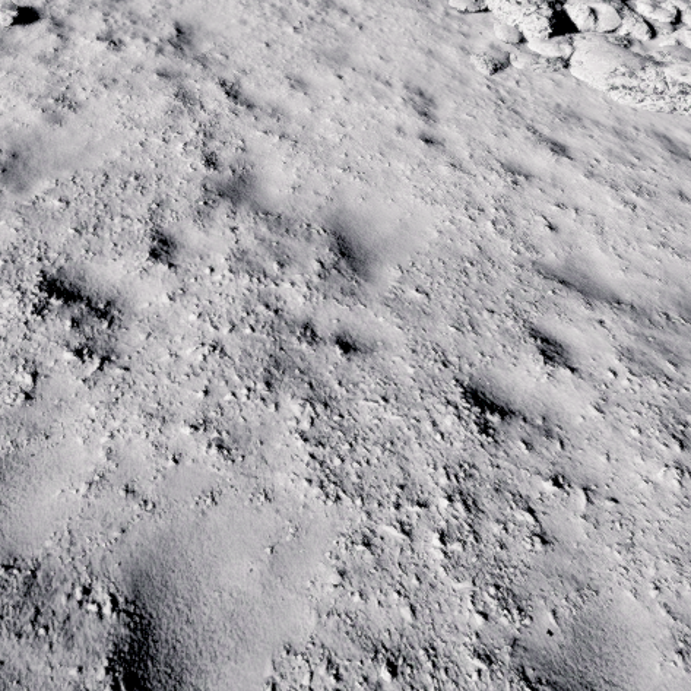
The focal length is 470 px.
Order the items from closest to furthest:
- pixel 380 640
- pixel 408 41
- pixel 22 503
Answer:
pixel 380 640 → pixel 22 503 → pixel 408 41

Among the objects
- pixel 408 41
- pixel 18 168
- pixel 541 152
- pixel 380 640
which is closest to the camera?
pixel 380 640

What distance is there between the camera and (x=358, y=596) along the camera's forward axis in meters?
2.88

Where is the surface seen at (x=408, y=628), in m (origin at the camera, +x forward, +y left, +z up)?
(2.75, -0.40, -1.79)

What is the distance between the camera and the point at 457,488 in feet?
11.3

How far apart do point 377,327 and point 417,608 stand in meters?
2.55

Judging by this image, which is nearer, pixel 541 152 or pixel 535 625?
pixel 535 625

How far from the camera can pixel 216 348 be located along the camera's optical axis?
14.1 feet

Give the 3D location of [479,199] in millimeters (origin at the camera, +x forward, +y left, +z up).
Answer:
(6255, -1793, 1887)

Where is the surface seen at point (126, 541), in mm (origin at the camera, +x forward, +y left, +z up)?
(3102, 1441, -1311)

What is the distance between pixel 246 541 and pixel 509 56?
9703mm

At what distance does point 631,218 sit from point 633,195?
0.58 m

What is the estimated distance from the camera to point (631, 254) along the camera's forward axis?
5656 millimetres

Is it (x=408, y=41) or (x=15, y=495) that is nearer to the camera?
(x=15, y=495)

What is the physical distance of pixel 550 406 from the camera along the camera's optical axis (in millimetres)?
4021

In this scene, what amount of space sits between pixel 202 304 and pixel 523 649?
3911mm

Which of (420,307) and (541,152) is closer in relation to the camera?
(420,307)

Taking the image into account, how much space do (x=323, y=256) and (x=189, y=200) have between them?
1814 mm

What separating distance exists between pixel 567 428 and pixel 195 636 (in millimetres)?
3215

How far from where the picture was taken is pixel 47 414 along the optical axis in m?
3.80

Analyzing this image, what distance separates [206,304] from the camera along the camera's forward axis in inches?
184

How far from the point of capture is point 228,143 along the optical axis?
6688 millimetres

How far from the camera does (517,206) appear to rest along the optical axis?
621 centimetres
